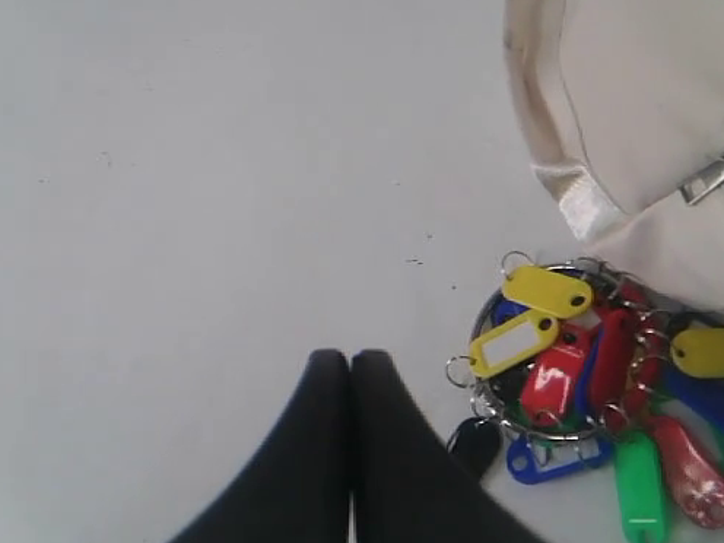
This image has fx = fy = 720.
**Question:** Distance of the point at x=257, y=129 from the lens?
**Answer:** About 461 mm from the camera.

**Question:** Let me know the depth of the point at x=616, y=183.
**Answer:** That's 313 mm.

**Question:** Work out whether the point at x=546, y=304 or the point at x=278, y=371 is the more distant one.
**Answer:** The point at x=278, y=371 is more distant.

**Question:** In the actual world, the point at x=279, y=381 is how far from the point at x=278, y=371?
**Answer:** Around 6 mm, point to point.

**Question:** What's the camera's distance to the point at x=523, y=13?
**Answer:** Close to 380 mm.

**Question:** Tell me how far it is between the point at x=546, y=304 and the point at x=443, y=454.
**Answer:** Roughly 259 mm.

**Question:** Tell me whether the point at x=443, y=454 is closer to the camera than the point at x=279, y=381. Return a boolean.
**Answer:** true

